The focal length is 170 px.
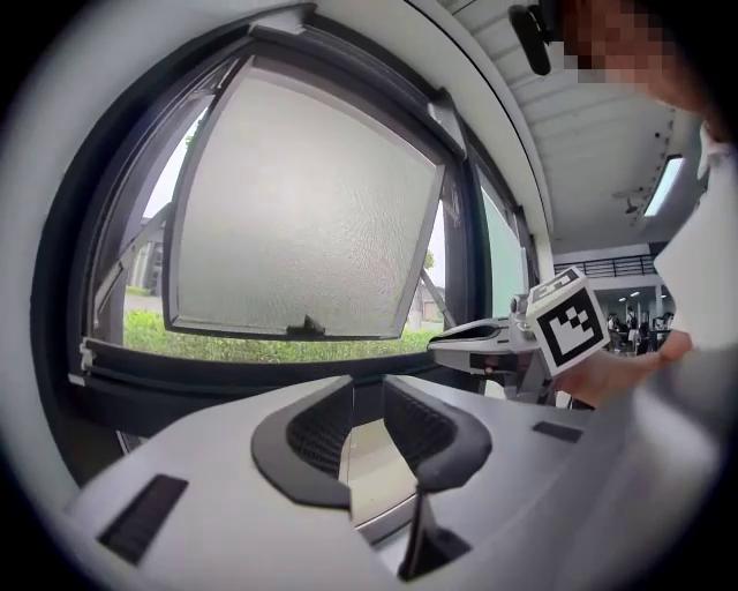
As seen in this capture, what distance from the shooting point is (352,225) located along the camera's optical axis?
1.752 ft

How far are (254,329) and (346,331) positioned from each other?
30.5cm

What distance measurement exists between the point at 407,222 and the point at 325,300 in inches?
16.80

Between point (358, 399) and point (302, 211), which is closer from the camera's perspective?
point (358, 399)

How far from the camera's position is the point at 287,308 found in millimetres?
500

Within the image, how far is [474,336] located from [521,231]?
233.3 centimetres

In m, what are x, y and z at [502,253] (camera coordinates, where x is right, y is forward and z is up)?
(0.955, 1.034, 0.287)

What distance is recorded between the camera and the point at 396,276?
0.679 metres

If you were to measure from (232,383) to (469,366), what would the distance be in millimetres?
278

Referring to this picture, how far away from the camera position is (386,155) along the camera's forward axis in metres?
0.513

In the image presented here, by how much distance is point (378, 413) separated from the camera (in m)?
0.283

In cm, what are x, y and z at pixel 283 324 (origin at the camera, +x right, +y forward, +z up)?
(-25.8, 50.1, -9.6)

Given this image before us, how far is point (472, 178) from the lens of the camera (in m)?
0.543

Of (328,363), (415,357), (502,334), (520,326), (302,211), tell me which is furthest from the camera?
(302,211)

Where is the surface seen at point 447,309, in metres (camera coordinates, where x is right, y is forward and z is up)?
(0.287, 0.585, -0.057)

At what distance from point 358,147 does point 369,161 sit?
0.192 ft

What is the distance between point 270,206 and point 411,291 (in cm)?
57.6

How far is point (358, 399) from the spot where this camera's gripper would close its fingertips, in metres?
0.187

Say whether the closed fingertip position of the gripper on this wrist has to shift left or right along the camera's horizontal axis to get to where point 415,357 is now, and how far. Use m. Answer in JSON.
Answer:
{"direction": "right", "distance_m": 0.092}

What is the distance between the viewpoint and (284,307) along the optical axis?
494 millimetres

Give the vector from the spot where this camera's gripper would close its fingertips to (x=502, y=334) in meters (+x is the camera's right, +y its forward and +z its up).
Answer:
(0.143, 0.054, 0.008)

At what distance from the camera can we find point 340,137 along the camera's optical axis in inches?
16.67

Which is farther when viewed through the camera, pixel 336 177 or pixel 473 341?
pixel 336 177

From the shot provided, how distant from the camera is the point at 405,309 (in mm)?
708

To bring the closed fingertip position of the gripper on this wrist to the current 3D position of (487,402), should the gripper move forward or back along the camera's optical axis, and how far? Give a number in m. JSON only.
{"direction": "back", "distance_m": 0.053}

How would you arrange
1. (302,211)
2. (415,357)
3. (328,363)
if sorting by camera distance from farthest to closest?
(302,211) → (415,357) → (328,363)

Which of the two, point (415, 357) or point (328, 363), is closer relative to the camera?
point (328, 363)
